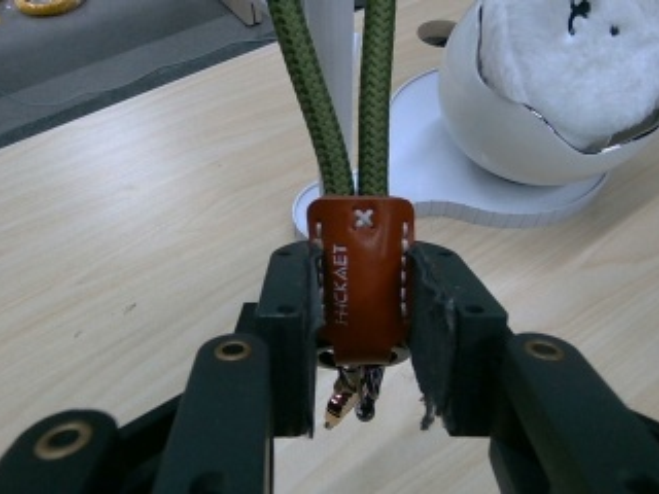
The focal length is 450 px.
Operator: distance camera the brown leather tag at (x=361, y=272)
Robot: Approximately 0.093 meters
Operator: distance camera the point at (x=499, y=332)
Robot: Approximately 0.072 meters
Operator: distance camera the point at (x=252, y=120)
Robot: Approximately 0.373 meters
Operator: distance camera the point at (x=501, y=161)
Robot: Approximately 0.267 meters
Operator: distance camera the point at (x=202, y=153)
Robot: Approximately 0.351 meters
